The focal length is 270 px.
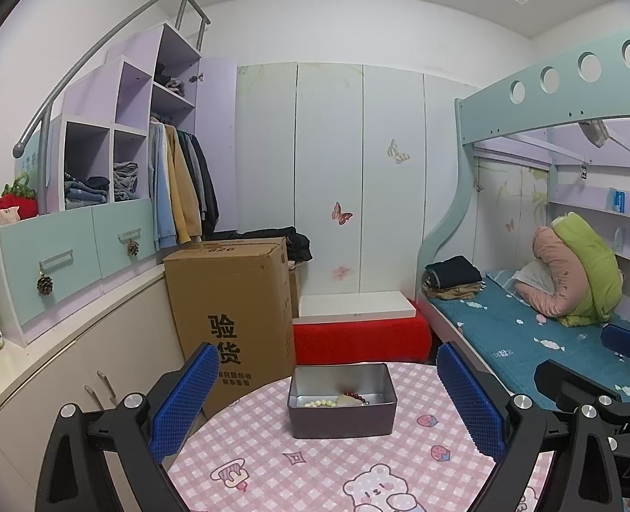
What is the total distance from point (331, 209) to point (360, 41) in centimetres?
117.9

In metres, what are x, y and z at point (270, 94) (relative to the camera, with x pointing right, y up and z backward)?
(-0.284, 0.991, -1.451)

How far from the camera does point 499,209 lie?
5.204ft

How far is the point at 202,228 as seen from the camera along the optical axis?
4.580ft

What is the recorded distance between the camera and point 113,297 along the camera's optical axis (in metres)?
0.696

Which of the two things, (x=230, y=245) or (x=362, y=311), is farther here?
(x=362, y=311)

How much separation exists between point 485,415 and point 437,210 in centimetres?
174.8

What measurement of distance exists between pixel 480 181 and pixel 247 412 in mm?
1857

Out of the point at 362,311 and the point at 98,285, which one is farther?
the point at 362,311

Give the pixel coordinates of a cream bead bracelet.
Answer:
[318,403]

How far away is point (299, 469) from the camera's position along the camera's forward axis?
27.3 cm

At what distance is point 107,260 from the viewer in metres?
0.737

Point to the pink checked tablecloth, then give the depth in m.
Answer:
[311,471], 0.268 m

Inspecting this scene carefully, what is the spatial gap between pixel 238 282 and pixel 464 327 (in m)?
1.024

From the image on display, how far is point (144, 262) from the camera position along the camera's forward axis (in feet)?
3.186

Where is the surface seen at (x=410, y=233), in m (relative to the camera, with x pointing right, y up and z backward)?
(0.605, 0.146, -1.654)

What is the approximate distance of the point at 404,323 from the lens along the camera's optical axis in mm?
1393

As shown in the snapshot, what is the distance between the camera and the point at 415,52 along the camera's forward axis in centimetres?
136.9

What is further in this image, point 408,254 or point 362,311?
point 408,254

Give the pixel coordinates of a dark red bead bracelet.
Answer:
(358,397)
